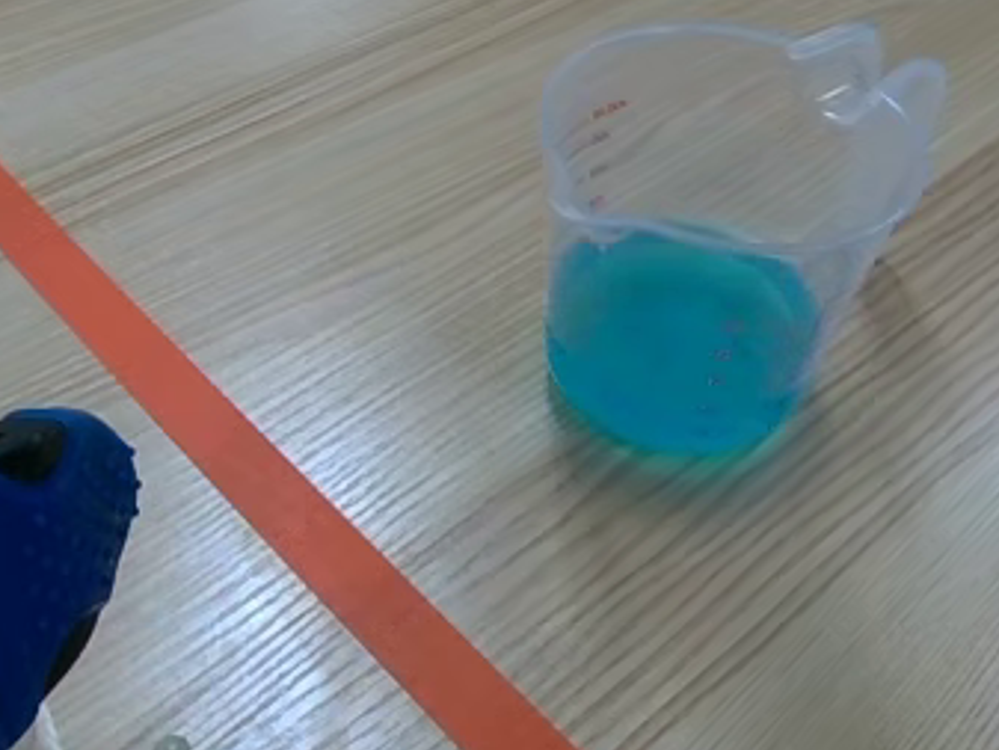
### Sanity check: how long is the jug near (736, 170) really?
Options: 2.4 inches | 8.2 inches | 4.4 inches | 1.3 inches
4.4 inches

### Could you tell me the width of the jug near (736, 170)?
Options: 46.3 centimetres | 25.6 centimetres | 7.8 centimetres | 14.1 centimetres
7.8 centimetres

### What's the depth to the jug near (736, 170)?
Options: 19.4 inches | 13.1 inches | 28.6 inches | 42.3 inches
13.1 inches

